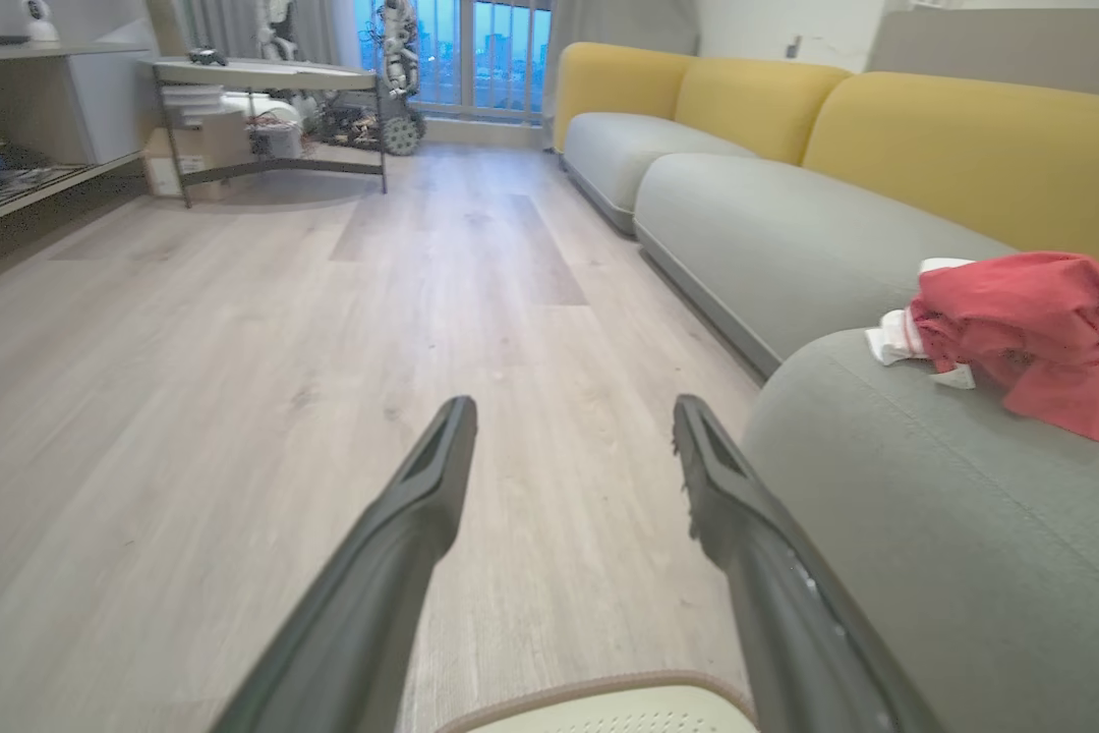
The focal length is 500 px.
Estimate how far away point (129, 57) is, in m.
1.575
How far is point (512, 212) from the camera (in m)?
2.086
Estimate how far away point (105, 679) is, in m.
0.485
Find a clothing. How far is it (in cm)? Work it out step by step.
Position in the image: (1040, 331)
Opposite edges: (1027, 416), (1082, 254)
Size in the image = sqrt((1082 - 1027)**2 + (416 - 254)**2) = 171 px
Actual size ~ 14.6 cm
Distance from the camera = focal length * actual size / size in the image = 500 * 14.6 / 171 = 42.7 cm
